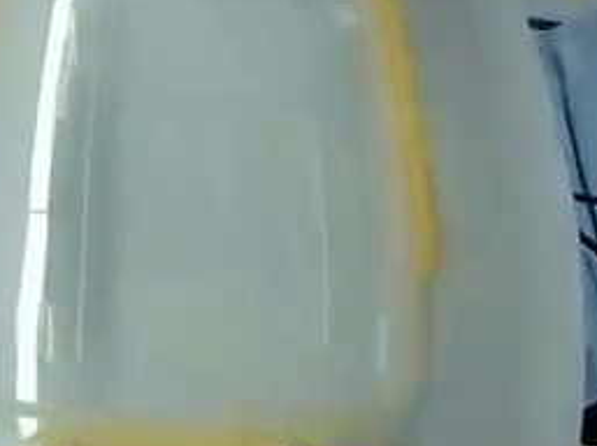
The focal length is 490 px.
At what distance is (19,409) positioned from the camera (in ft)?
0.557

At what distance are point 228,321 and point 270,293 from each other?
2.1cm

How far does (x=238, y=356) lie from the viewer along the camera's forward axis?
0.635 feet

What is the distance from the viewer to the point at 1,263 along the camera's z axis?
18.1cm

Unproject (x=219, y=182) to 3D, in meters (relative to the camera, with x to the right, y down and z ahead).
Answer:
(-0.034, -0.017, 0.207)

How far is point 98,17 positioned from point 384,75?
14.5cm

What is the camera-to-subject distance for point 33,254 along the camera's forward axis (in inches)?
7.28

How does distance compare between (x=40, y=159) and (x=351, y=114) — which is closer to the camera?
(x=40, y=159)

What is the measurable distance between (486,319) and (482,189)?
0.201 feet

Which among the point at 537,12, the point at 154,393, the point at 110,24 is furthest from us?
the point at 537,12

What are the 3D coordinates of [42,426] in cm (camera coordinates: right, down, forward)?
(-10.2, 8.6, 17.1)

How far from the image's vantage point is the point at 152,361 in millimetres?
186

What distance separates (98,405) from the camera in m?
0.178

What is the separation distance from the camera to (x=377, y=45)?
0.780 feet

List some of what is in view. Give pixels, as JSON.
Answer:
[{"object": "clear plastic storage box", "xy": [184, 140]}]

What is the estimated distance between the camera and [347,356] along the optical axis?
202 mm

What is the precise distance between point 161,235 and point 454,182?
0.455 feet

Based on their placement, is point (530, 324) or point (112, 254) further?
point (530, 324)
